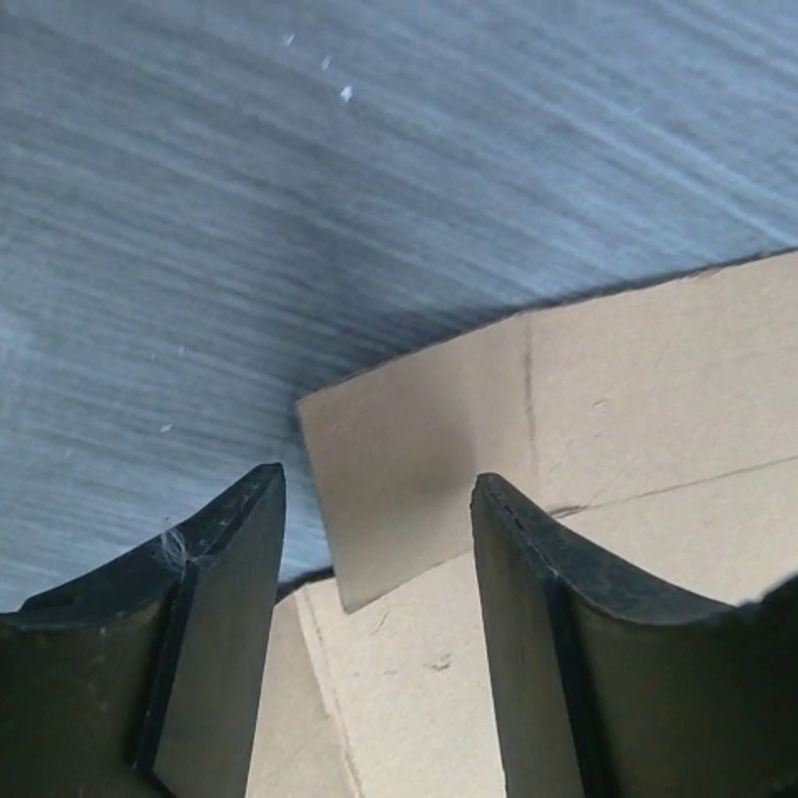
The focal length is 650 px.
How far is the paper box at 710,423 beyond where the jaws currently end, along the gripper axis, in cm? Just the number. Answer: 2.4
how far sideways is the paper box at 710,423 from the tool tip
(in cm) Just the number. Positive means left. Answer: -9.0
